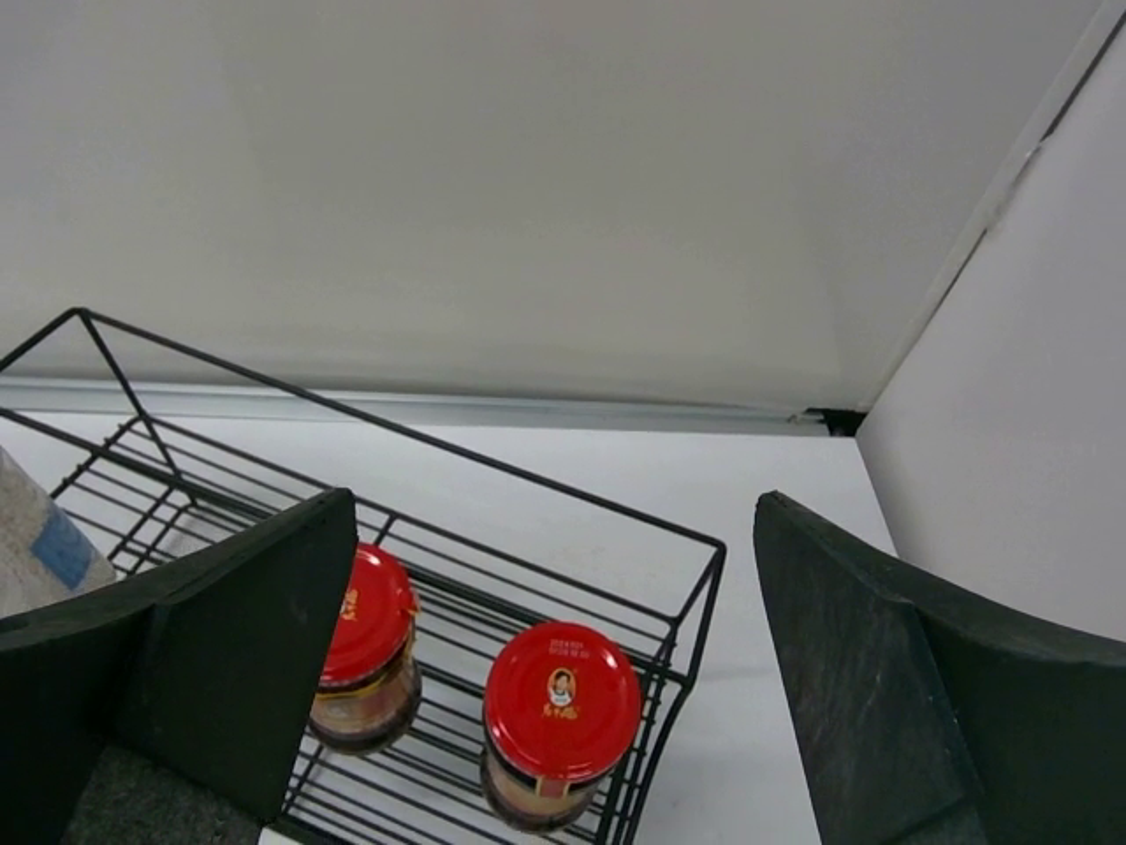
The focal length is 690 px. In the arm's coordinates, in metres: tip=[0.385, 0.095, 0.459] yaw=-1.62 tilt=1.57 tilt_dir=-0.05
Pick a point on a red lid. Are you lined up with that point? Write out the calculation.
Red lid: pixel (560, 690)
Where the gripper would land if lowered vertically: (528, 733)
Error right in the image ≈ 0.013 m
Error up in the image ≈ 0.018 m
Image right, in the arm's axes = (cos(yaw), sin(yaw)) = (cos(-1.62), sin(-1.62)) = (-0.049, -0.999)
Image up, in the arm's axes = (-sin(yaw), cos(yaw)) = (0.999, -0.049)
Move = error right × image right + error up × image up = 0.013 × (-0.049, -0.999) + 0.018 × (0.999, -0.049) = (0.017, -0.014) m
Goal = tip + move = (0.385, 0.095) + (0.017, -0.014) = (0.402, 0.081) m
Length of the move = √(0.017² + (-0.014)²) = 0.022 m
Lined up (within 0.02 m)? 0.022 ≥ 0.02, so no
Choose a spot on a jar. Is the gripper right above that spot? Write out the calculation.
Jar: pixel (370, 690)
Where the gripper would land if lowered vertically: (528, 733)
Error right in the image ≈ -0.071 m
Error up in the image ≈ 0.023 m
Image right, in the arm's axes = (cos(yaw), sin(yaw)) = (cos(-1.62), sin(-1.62)) = (-0.049, -0.999)
Image up, in the arm's axes = (-sin(yaw), cos(yaw)) = (0.999, -0.049)
Move = error right × image right + error up × image up = -0.071 × (-0.049, -0.999) + 0.023 × (0.999, -0.049) = (0.026, 0.070) m
Goal = tip + move = (0.385, 0.095) + (0.026, 0.070) = (0.411, 0.165) m
Length of the move = √(0.026² + 0.070²) = 0.075 m
Lined up (within 0.02 m)? 0.075 ≥ 0.02, so no
